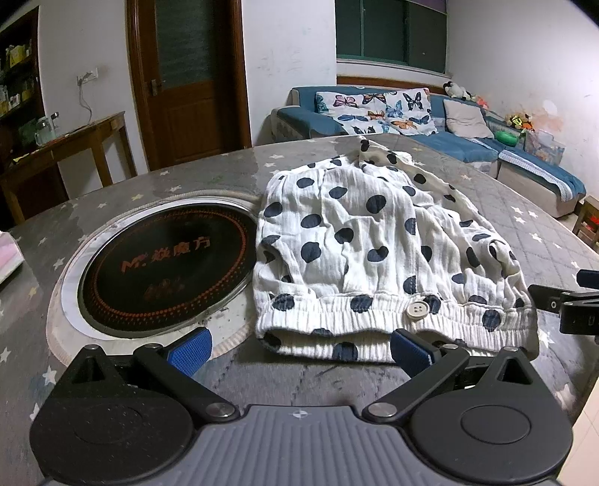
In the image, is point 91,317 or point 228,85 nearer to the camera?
point 91,317

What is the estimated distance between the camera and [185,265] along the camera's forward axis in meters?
0.27

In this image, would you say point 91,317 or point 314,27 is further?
point 314,27

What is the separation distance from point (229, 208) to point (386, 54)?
11.275 feet

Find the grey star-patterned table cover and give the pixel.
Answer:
(524,209)

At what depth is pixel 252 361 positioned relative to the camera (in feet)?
0.61

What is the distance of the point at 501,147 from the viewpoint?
1.97 metres

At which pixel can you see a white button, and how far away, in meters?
(417,310), 0.193 meters

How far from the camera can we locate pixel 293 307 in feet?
0.66

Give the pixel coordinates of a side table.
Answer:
(67, 149)

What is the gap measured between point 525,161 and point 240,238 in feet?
8.56

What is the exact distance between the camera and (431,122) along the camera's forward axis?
7.051 ft

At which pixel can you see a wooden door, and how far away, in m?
(187, 75), 1.750 m

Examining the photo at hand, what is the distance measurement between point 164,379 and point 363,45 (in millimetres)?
3506

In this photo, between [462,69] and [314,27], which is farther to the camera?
[462,69]

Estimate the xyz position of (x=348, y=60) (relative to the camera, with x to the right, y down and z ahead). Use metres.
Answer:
(0.499, -2.108, 2.284)

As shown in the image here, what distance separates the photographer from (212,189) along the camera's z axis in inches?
16.30

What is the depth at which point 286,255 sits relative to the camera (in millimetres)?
242

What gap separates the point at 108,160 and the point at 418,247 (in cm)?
232.7

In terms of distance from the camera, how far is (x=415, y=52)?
8.245ft

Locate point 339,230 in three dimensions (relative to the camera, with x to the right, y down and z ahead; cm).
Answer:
(3.9, -3.3, 27.8)

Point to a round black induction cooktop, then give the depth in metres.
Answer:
(164, 261), 0.279 metres
